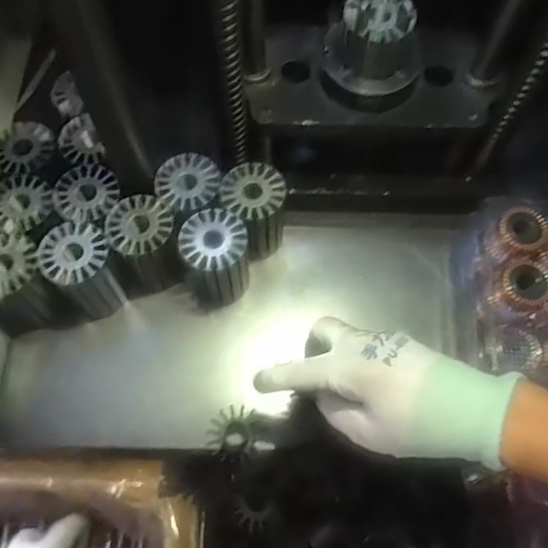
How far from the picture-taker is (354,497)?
432 millimetres

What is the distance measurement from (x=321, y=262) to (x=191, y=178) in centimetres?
14.6

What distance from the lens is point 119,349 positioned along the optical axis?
20.17 inches

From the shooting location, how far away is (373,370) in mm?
364

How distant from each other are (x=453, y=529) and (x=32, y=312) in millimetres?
381

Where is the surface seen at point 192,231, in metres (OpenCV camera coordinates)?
(-0.065, -0.034, 0.458)

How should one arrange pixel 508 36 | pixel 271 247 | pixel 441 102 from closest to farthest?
pixel 508 36, pixel 441 102, pixel 271 247

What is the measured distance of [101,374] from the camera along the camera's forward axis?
508mm

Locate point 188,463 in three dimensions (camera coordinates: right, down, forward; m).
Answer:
(-0.070, 0.155, 0.473)

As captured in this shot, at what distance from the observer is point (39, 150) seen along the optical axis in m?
0.486

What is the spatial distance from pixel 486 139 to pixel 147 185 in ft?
0.934

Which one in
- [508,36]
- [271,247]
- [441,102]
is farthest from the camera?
[271,247]

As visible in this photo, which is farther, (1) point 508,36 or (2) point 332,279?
(2) point 332,279

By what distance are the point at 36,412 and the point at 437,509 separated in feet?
1.113

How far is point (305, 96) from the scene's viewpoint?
0.472 m

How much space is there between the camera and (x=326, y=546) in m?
0.426

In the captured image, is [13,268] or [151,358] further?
[151,358]

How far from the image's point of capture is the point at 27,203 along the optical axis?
46.9 cm

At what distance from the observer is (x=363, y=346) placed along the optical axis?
1.232 ft

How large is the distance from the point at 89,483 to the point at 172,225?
0.684ft

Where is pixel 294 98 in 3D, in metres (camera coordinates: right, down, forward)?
(0.017, -0.144, 0.472)

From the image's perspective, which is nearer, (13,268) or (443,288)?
(13,268)

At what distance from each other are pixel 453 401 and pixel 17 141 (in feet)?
1.318
